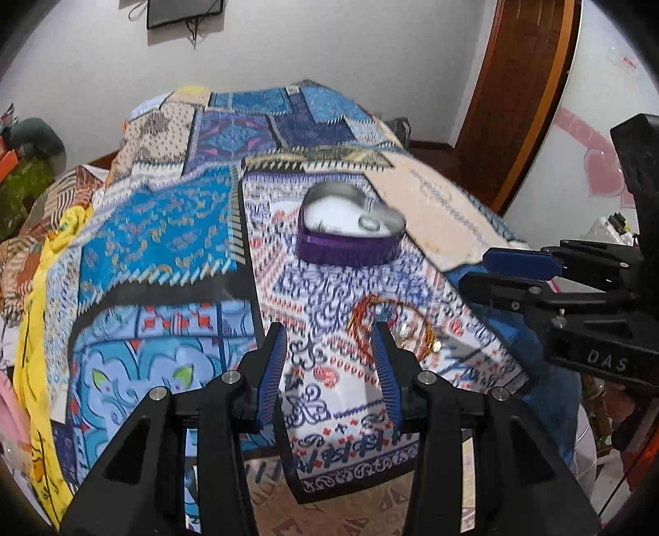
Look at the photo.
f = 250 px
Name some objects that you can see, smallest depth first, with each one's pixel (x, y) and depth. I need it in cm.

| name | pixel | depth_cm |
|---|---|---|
| beaded bracelet | [356, 327] | 17.7 |
| patchwork bedspread | [184, 260] | 20.4 |
| purple heart-shaped box | [338, 225] | 22.3 |

